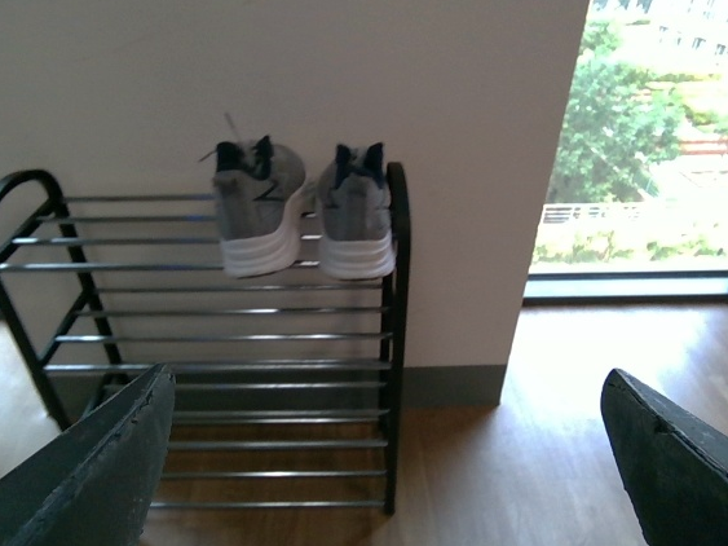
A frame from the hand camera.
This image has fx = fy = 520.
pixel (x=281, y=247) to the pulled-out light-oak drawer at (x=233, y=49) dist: Pulled-out light-oak drawer not found.
rack (x, y): (x=392, y=339)
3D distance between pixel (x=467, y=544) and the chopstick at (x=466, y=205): No chopstick visible.
depth order pixel (x=516, y=369) vs pixel (x=197, y=476) - farther: Pixel (x=516, y=369).
